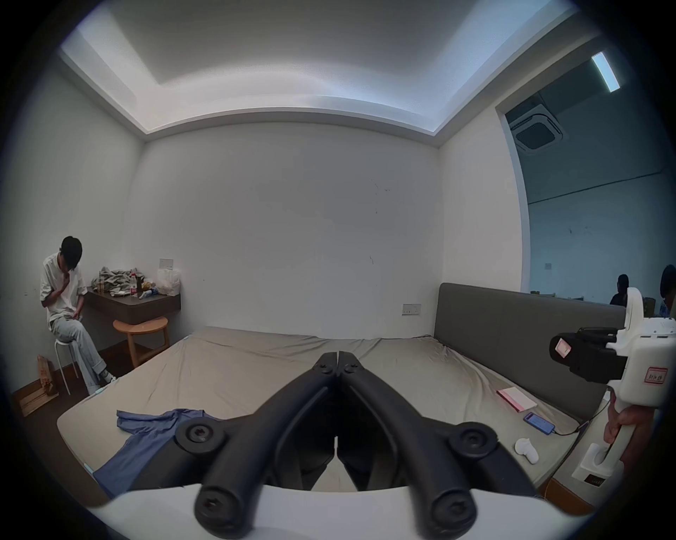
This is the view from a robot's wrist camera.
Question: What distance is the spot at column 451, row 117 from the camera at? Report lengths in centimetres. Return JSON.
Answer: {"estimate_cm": 117.9}

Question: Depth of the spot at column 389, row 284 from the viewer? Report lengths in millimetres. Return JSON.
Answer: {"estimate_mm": 1592}

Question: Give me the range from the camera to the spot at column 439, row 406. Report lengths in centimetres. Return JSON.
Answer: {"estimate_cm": 66.6}

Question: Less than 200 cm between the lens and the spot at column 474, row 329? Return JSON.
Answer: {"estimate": true}

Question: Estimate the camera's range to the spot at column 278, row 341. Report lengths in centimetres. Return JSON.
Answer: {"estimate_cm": 133.9}

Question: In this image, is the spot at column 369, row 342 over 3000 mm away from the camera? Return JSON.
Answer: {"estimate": false}

